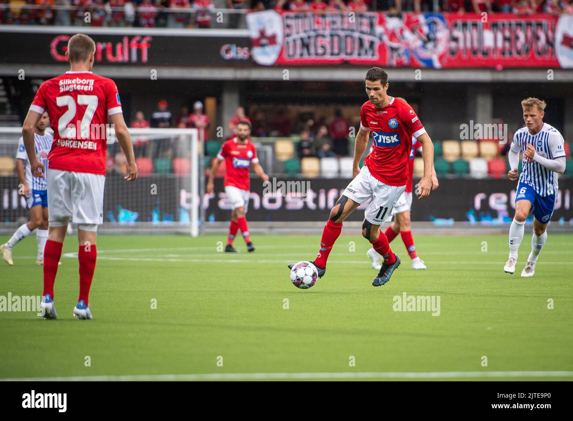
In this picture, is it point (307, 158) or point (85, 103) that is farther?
point (307, 158)

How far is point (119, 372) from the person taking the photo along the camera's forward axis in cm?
439

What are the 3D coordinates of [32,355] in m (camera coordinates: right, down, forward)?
(-1.56, 0.89, 4.86)

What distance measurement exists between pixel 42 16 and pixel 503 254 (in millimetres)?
15748

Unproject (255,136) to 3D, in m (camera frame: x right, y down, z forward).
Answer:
(-1.07, -2.57, 27.73)

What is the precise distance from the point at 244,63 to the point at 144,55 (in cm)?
305

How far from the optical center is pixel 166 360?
4719mm

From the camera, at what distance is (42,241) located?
1087cm

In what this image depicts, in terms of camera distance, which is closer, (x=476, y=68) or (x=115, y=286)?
(x=115, y=286)

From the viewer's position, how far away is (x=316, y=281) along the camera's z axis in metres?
8.20

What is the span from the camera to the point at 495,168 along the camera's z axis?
22.2 m

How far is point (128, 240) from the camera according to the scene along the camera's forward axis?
17.5 m

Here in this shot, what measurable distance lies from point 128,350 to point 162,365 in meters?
0.51

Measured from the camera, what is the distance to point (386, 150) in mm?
8000

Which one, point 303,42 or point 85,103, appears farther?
point 303,42

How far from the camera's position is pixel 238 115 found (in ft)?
72.6

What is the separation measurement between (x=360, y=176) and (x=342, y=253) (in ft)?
18.7

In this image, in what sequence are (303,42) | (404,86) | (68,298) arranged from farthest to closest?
(404,86) → (303,42) → (68,298)

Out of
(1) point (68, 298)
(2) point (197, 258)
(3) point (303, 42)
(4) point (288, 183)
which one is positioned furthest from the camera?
(3) point (303, 42)

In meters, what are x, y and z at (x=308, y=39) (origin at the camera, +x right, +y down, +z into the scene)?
(0.68, -5.21, 24.17)

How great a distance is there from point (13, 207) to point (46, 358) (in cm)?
1508

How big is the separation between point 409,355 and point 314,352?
1.92 feet

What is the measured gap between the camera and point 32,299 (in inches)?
289
